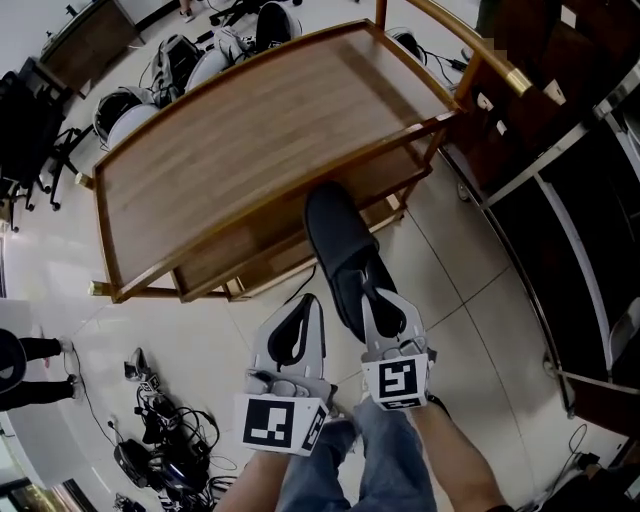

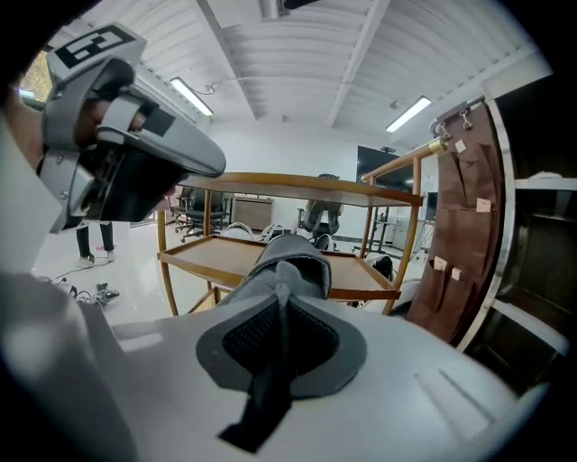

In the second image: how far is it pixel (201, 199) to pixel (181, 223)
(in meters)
1.05
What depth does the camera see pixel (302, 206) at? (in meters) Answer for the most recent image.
2.96
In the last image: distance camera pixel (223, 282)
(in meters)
0.28
